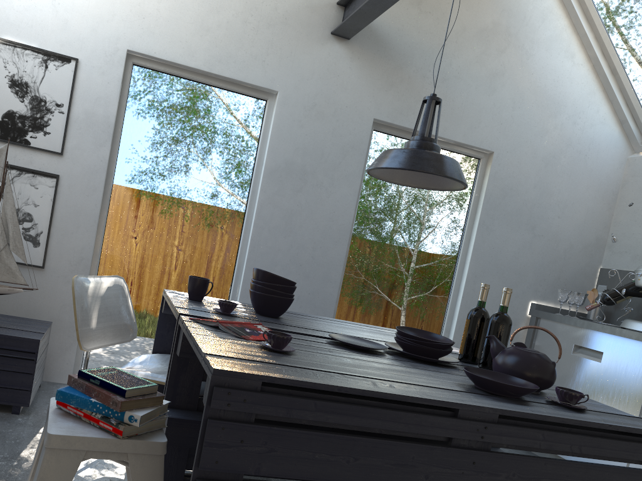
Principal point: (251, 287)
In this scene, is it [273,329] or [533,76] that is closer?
[273,329]

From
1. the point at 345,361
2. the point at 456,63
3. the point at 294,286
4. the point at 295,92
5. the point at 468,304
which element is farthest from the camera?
the point at 468,304

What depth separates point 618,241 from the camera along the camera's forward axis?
167 inches

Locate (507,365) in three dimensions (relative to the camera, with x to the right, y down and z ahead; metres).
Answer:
(0.88, 0.27, 1.91)

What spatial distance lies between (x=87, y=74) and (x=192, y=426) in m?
2.35

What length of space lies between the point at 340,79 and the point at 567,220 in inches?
82.7

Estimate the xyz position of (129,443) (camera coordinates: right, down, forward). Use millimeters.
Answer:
(-353, 440, 1542)

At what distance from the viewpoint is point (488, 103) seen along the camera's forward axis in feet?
13.0

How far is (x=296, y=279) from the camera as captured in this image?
3.78 meters

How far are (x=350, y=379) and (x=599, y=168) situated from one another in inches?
151

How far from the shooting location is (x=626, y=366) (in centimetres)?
341

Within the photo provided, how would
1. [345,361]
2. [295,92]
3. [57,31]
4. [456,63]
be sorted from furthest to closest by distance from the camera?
1. [456,63]
2. [295,92]
3. [57,31]
4. [345,361]

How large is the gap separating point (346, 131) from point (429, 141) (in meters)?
1.51

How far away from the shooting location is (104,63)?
10.9 ft

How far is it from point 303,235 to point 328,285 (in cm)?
40

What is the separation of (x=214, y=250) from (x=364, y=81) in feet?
5.07

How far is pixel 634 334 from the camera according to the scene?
337cm

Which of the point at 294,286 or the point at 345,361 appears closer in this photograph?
the point at 345,361

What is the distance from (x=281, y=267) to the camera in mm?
3741

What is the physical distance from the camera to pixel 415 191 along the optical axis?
399cm

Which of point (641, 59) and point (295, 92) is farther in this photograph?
point (641, 59)

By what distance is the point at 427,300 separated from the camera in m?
4.11

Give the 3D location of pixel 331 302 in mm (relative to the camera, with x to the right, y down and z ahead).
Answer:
(553, 110, 3857)
